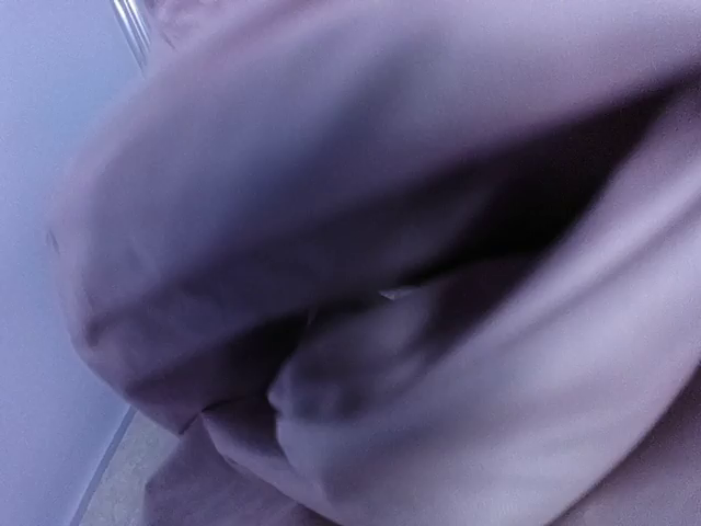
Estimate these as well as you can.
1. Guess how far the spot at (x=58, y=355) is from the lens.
Around 350 millimetres.
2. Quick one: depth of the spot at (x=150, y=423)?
Around 383 millimetres.
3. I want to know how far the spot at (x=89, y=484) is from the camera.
Around 334 millimetres.
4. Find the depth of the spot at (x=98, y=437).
Around 374 millimetres.
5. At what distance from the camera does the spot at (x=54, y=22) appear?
Around 338 millimetres.
